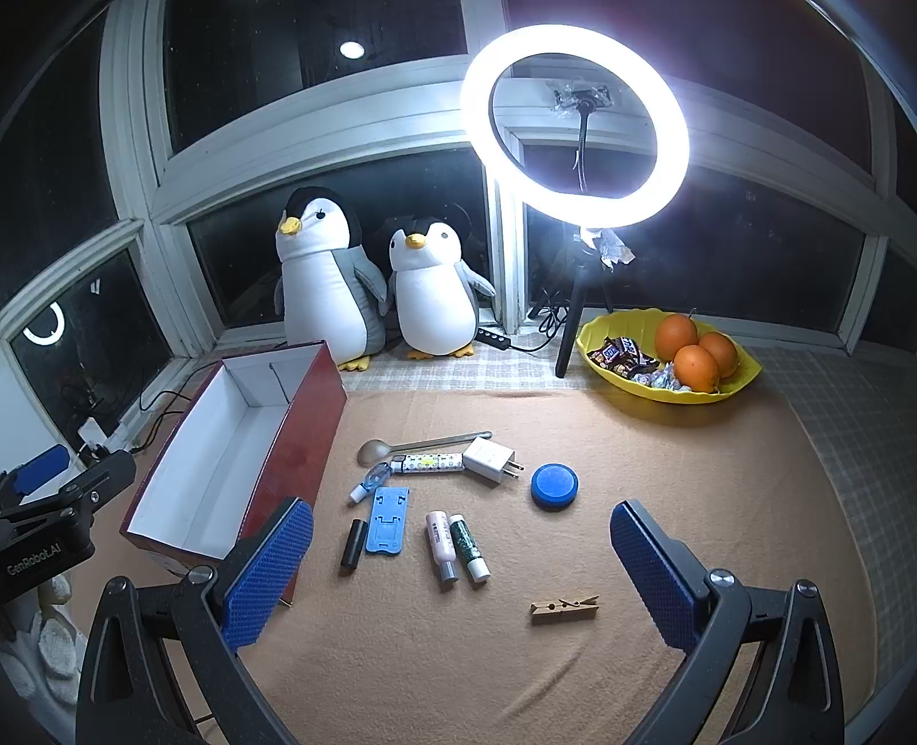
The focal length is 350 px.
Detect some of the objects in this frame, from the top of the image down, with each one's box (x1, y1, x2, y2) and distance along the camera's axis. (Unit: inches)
penguin plush toy: [276, 187, 387, 370], 19.6 in
penguin plush toy: [389, 218, 495, 359], 19.4 in
yellow fruit bowl: [577, 308, 762, 404], 21.0 in
orange fruit: [654, 313, 698, 362], 18.3 in
orange fruit: [698, 332, 739, 379], 16.3 in
red cardboard box: [120, 342, 346, 575], 18.7 in
orange fruit: [674, 344, 720, 393], 16.1 in
metal spoon: [356, 431, 492, 466], 16.7 in
white power adapter: [463, 437, 524, 484], 14.7 in
blue round container: [531, 464, 578, 510], 13.8 in
green tube: [449, 514, 491, 582], 12.3 in
wooden clothespin: [530, 595, 599, 622], 10.0 in

